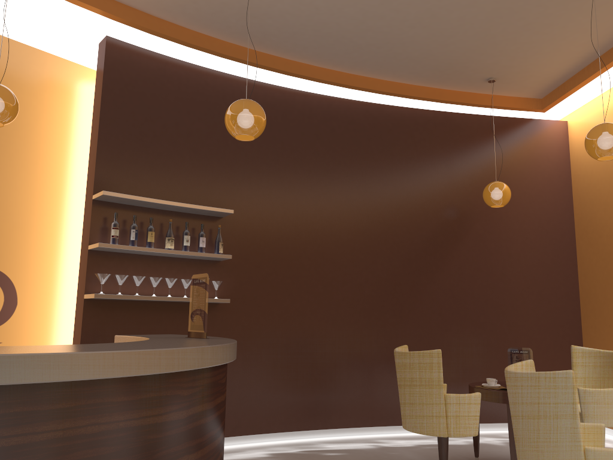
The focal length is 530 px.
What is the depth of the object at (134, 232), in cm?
473.8
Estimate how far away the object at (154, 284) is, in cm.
479.9
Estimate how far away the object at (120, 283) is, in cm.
461.4
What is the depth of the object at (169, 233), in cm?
495.2
